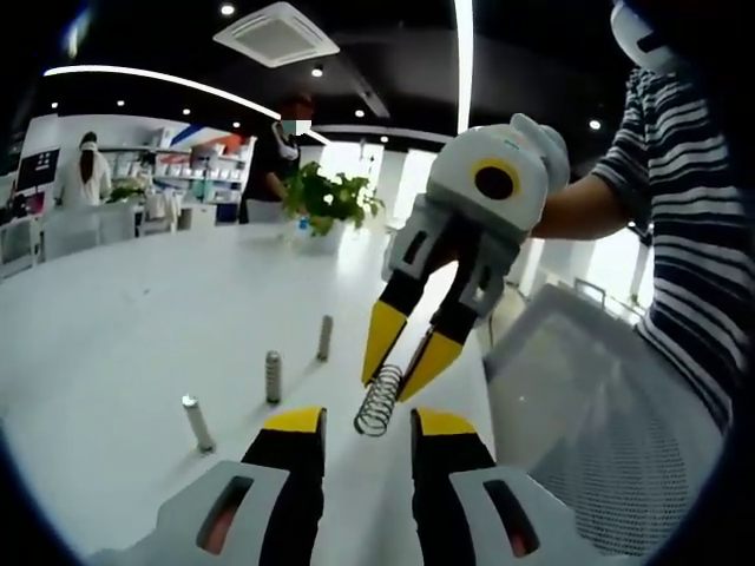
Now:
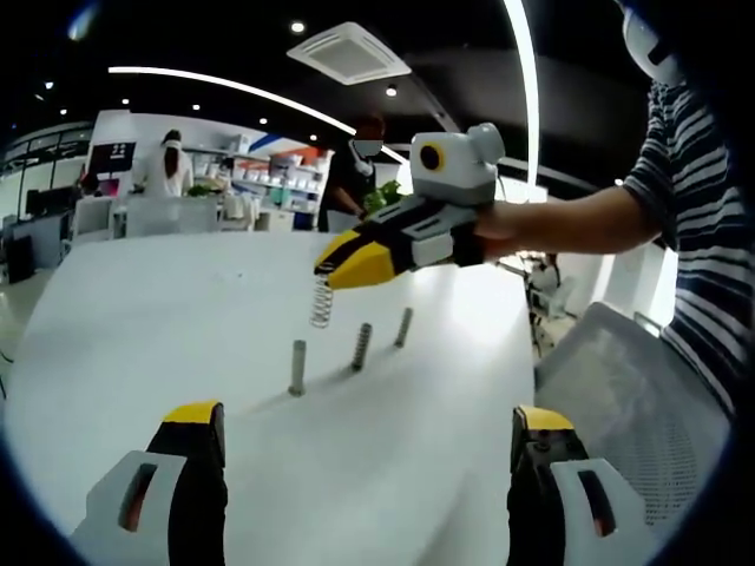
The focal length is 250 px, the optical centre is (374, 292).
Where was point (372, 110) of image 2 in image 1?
[297, 92]
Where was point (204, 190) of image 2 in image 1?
[126, 191]
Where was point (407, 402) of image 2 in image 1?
[341, 437]
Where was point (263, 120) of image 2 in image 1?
[186, 111]
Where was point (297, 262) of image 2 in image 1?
[211, 263]
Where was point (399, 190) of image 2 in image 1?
[320, 172]
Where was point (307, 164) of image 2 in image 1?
[229, 153]
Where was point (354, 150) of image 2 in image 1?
[278, 134]
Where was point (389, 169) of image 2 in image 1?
[313, 151]
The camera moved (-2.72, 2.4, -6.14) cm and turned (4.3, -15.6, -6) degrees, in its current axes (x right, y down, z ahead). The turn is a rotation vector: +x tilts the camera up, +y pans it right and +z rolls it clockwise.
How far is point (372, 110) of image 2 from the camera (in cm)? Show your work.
Match in image 1: (297, 92)
Lens distortion: too large to triangulate
Depth: about 373.2 cm
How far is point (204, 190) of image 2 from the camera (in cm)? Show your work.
Match in image 1: (126, 191)
Lens distortion: too large to triangulate
Depth: about 256.6 cm
